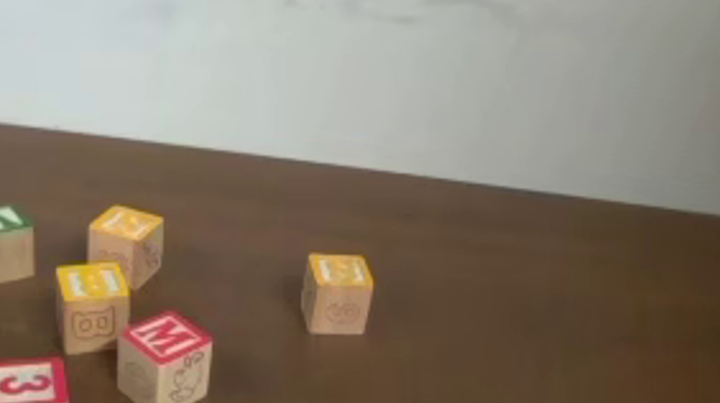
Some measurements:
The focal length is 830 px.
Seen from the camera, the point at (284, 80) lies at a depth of 602 mm.
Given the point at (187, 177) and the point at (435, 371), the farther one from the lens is the point at (187, 177).
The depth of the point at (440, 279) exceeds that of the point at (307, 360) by 96 mm.
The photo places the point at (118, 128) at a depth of 609 mm.
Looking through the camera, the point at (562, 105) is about 624 mm away.
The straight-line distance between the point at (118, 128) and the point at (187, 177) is 79 mm.
